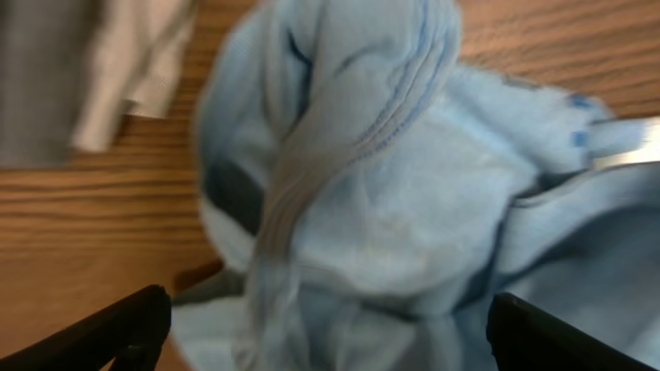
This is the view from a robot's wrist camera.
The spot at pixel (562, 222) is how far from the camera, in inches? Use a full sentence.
The distance between the lens and the spot at pixel (562, 222) is 4.8 inches.
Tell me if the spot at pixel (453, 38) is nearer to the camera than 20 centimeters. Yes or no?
Yes
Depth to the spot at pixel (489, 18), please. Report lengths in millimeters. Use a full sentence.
Relative to the camera, the spot at pixel (489, 18) sits at a depth of 134 millimeters.
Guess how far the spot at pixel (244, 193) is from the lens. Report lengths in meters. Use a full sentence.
The estimated depth of the spot at pixel (244, 193) from the camera is 0.146 meters.
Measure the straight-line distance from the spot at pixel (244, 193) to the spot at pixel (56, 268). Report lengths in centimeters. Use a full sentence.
The spot at pixel (56, 268) lies at a distance from the spot at pixel (244, 193) of about 10.7 centimeters.
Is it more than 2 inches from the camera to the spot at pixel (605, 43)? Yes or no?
Yes
